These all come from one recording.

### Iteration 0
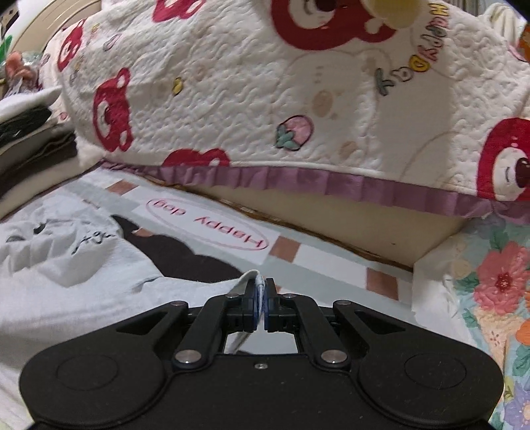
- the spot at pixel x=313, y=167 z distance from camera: 16.7 in.

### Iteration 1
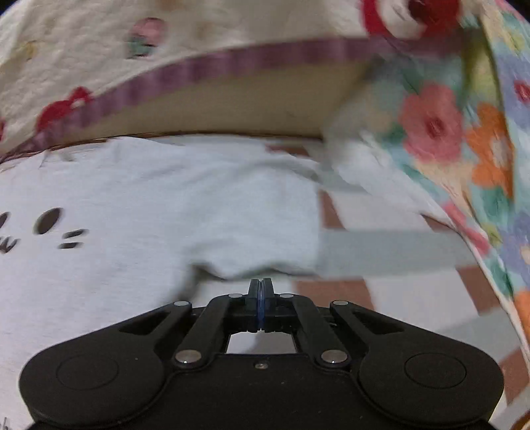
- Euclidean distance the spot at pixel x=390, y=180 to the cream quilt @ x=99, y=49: 20.0 in.

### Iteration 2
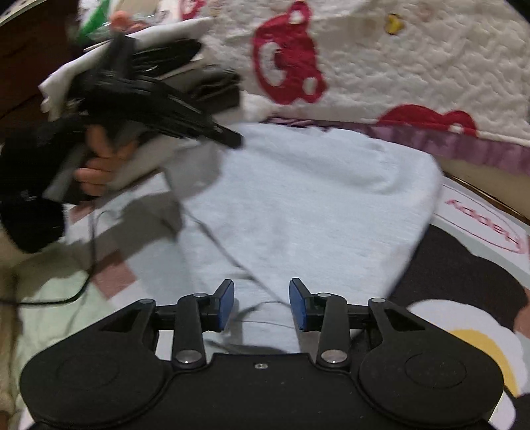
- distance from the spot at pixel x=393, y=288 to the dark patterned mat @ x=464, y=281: 3.4 in.

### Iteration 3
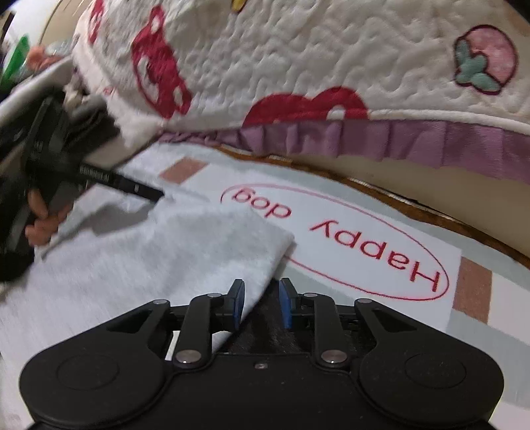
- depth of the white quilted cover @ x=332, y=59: 7.9 in.
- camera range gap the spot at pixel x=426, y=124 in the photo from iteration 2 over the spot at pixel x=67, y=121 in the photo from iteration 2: 6.1 in.
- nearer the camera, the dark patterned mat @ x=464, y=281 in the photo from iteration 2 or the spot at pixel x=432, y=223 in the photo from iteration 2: The dark patterned mat @ x=464, y=281 in the photo from iteration 2.
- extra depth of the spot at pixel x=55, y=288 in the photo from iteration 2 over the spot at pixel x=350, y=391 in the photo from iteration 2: 6.9 in.
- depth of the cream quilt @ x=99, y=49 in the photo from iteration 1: 10.3 in.
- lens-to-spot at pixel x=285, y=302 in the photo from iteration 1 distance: 3.9 in.
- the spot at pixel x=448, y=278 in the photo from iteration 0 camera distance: 15.1 in.
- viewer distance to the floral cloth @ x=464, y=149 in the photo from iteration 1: 11.9 in.
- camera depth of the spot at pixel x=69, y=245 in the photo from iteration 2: 11.1 in.
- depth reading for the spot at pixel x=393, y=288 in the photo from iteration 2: 7.4 in.
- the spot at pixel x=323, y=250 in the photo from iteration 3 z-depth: 8.7 in.
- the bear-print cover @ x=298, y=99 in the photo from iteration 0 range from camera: 15.2 in.
